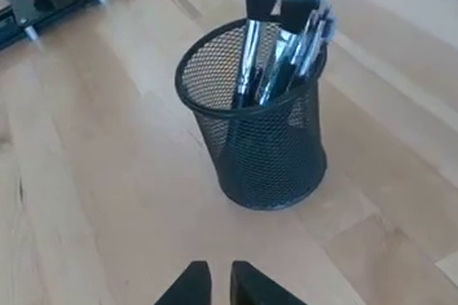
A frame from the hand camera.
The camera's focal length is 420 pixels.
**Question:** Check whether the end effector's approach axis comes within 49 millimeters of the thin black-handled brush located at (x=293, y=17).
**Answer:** no

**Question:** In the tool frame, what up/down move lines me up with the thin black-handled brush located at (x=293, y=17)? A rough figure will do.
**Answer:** The gripper's vertical error to the thin black-handled brush located at (x=293, y=17), expressed in its own frame, is 8 centimeters up.

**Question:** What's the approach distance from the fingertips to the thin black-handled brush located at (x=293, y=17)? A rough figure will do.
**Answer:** To be level with the thin black-handled brush located at (x=293, y=17), the gripper must still advance 18 centimeters.

